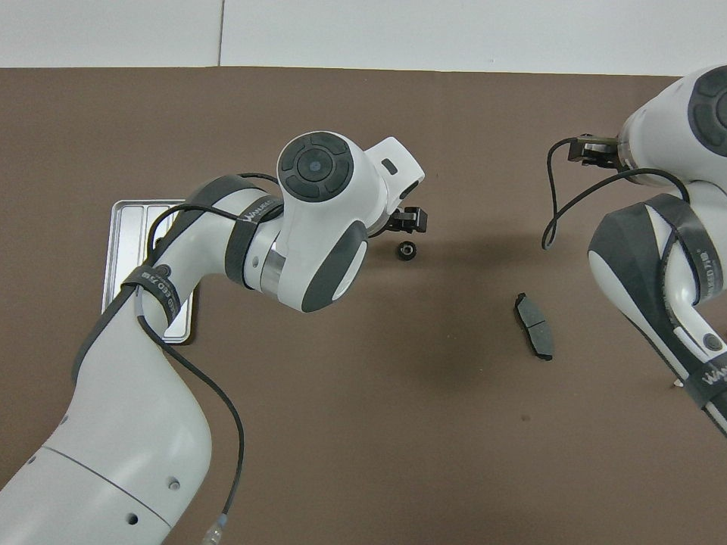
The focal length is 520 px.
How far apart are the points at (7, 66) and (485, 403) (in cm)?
104.0
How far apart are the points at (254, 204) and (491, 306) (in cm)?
46.2
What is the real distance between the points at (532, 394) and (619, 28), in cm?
68.1
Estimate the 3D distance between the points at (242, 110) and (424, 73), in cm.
32.9
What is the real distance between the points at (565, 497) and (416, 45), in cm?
81.8
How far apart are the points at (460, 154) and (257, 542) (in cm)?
71.7
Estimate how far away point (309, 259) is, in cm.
50.1
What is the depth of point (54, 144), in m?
0.909
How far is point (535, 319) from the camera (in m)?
0.859
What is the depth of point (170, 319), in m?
0.487
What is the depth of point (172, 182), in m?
0.893
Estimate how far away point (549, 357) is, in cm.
85.7
